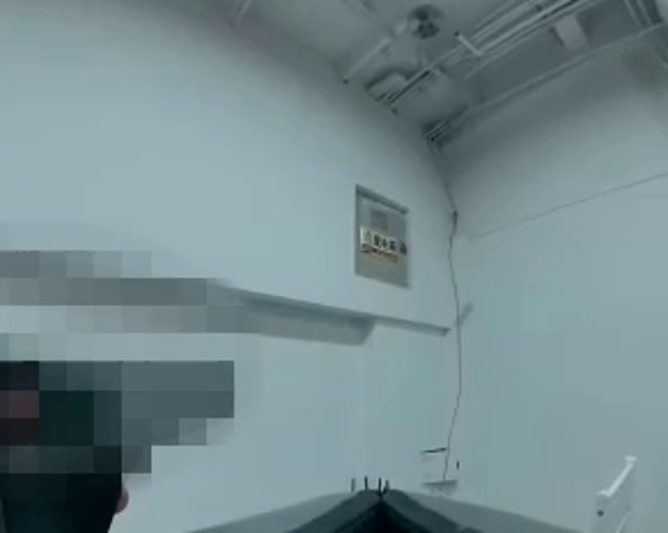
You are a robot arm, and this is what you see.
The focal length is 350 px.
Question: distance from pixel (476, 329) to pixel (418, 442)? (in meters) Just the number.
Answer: 0.77

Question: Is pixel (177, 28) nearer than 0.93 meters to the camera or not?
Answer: no

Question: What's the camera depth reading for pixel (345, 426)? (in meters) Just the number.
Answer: 1.54

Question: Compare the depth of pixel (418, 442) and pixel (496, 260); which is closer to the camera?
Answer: pixel (418, 442)

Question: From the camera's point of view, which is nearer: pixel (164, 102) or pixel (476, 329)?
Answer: pixel (164, 102)

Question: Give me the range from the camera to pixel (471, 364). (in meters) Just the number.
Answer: 1.95

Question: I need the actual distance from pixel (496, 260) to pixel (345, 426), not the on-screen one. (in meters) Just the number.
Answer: 1.32

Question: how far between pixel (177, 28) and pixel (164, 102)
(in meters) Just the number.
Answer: 0.43

